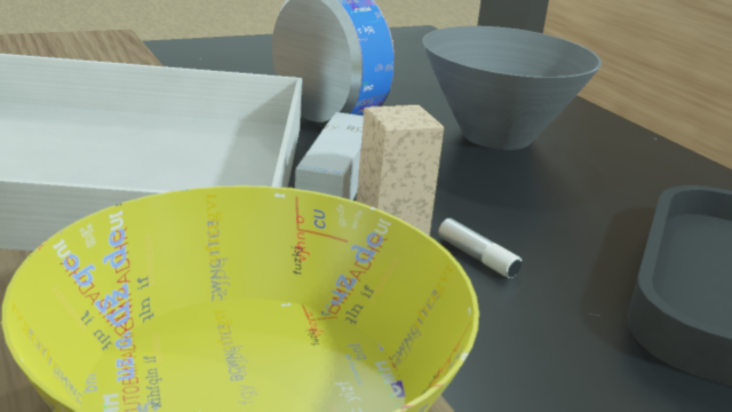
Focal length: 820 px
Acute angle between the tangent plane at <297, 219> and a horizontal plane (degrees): 68°
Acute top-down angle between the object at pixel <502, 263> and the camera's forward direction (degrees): 42°
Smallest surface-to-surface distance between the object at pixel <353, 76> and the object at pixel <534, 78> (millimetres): 18 mm
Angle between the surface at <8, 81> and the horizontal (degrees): 90°
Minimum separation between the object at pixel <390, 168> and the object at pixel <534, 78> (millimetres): 93 mm
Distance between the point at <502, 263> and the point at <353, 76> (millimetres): 164 mm
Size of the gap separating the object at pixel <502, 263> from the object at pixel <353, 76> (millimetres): 120 mm
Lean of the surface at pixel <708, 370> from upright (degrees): 0°
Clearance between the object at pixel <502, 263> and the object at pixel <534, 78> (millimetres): 104 mm
